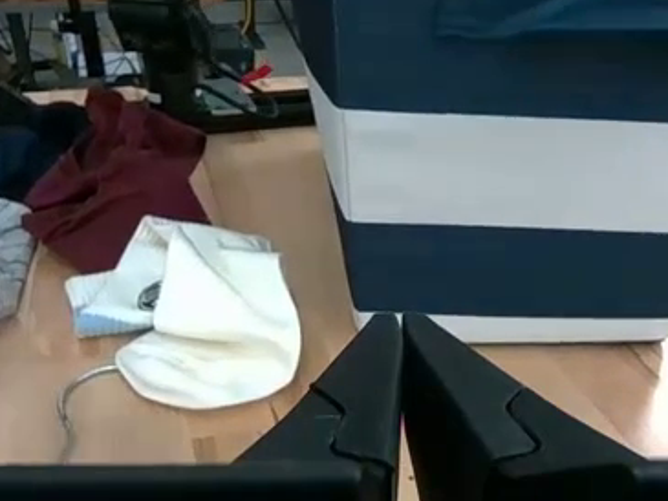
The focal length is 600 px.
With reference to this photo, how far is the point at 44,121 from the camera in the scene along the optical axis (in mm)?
568

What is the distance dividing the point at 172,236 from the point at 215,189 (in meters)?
0.181

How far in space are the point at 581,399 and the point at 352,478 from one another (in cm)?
34.5

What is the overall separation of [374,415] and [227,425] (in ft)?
0.878

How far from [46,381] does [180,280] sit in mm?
92

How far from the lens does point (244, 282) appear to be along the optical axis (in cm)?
37.2

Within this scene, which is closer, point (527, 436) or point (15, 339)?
point (527, 436)

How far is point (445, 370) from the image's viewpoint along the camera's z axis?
0.079 meters

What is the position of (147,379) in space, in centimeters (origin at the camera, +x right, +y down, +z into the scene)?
(-10.3, 7.1, 33.1)

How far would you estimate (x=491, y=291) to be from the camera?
34.7 cm

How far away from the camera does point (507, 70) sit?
0.266m

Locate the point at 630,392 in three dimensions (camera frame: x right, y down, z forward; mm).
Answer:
(177, 85, 346)

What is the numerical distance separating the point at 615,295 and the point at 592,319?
21mm

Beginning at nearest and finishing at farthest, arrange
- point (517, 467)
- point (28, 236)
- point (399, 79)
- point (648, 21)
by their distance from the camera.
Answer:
point (517, 467)
point (648, 21)
point (399, 79)
point (28, 236)

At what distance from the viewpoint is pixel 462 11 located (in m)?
0.250

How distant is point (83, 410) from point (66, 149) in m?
0.308

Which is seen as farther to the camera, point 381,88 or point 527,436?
point 381,88

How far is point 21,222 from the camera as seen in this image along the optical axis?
0.460m

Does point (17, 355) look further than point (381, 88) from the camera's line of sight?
Yes

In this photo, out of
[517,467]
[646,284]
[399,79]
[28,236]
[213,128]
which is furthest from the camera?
[213,128]

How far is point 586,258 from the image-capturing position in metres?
0.334

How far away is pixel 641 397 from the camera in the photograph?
1.123 feet

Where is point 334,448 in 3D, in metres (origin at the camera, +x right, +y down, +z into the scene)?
(0.000, 0.020, 0.061)
